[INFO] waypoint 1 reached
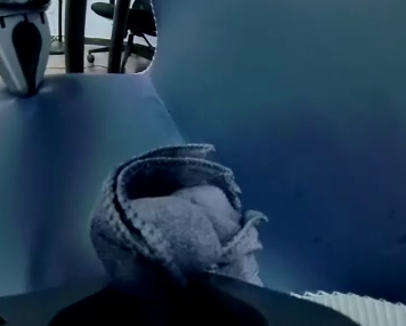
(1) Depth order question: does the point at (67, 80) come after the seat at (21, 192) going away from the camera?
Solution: Yes.
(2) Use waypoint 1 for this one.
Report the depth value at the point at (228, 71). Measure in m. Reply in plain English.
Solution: From the lens, the point at (228, 71) is about 0.135 m away.
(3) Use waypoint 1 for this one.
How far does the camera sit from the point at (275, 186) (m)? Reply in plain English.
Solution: The camera sees the point at (275, 186) at a depth of 0.111 m.
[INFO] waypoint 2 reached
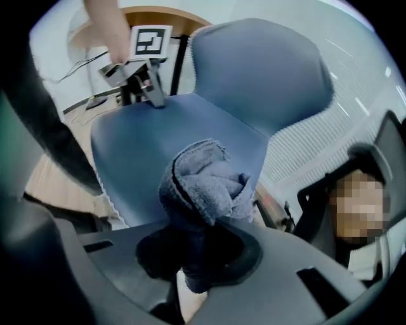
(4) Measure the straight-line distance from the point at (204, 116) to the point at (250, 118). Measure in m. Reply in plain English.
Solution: The distance separating the point at (204, 116) and the point at (250, 118) is roughly 0.150 m.
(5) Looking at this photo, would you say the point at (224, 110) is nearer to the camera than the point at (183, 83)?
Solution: Yes.
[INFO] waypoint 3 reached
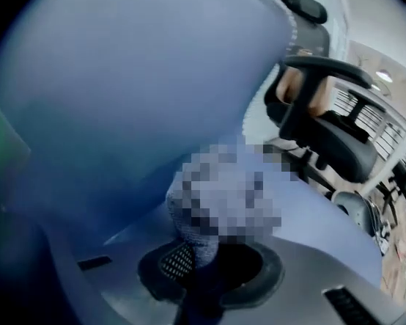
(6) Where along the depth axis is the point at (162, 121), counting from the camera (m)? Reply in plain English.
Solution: The point at (162, 121) is at a depth of 0.082 m.
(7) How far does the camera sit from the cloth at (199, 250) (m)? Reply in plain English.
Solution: Seen from the camera, the cloth at (199, 250) lies at a depth of 0.078 m.
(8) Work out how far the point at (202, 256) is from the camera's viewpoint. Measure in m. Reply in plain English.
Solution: The estimated depth of the point at (202, 256) from the camera is 0.076 m.
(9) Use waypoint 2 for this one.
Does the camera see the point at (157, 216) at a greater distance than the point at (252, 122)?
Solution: No.
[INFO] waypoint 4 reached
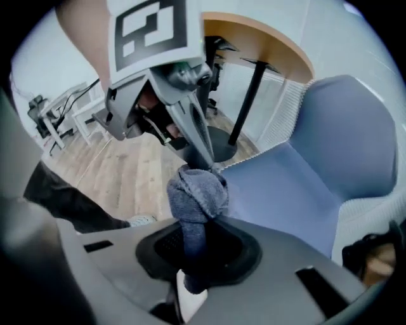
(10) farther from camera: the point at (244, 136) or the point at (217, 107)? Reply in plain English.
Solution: Given the point at (244, 136) and the point at (217, 107), the farther one from the lens is the point at (217, 107).
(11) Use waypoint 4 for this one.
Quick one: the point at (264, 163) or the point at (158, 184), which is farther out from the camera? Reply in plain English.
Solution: Comparing how far the point at (158, 184) and the point at (264, 163) are from the camera, the farther is the point at (158, 184).
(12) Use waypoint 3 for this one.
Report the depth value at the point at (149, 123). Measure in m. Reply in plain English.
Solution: The estimated depth of the point at (149, 123) from the camera is 0.076 m.
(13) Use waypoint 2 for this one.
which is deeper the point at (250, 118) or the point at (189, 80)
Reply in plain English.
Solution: Of the point at (250, 118) and the point at (189, 80), the one farther from the camera is the point at (189, 80).
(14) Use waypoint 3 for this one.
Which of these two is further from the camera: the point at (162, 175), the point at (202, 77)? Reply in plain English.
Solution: From the camera's viewpoint, the farther of the point at (162, 175) and the point at (202, 77) is the point at (162, 175).
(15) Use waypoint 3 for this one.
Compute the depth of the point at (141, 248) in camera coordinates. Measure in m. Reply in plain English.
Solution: Seen from the camera, the point at (141, 248) lies at a depth of 0.091 m.
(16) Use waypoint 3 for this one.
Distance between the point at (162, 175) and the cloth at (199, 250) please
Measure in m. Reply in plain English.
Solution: The Euclidean distance from the point at (162, 175) to the cloth at (199, 250) measures 0.078 m.
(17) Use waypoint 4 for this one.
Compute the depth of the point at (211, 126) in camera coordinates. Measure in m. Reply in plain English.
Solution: The photo places the point at (211, 126) at a depth of 1.127 m.
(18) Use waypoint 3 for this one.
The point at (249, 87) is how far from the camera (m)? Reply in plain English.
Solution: Measured from the camera, the point at (249, 87) is 0.124 m away.
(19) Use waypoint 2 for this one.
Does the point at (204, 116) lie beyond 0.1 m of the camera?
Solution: Yes.
